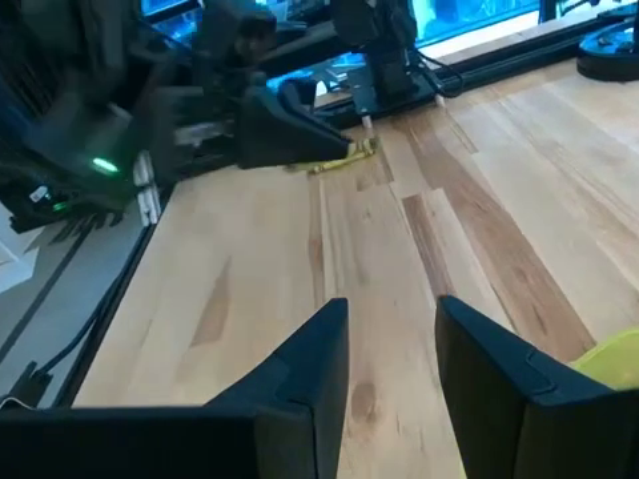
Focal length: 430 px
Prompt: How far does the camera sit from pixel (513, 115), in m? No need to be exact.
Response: Pixel (513, 115) appears at a camera distance of 0.51 m.

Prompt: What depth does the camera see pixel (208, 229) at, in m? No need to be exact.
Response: Seen from the camera, pixel (208, 229) lies at a depth of 0.53 m.

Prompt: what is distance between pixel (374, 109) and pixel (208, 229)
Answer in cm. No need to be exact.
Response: Pixel (208, 229) lies at a distance from pixel (374, 109) of about 28 cm.

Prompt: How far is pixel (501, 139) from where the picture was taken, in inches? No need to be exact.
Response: Measured from the camera, pixel (501, 139) is 19 in away.

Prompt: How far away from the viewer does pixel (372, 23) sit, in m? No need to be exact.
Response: The estimated depth of pixel (372, 23) from the camera is 0.54 m.

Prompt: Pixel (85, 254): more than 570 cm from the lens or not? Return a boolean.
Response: false

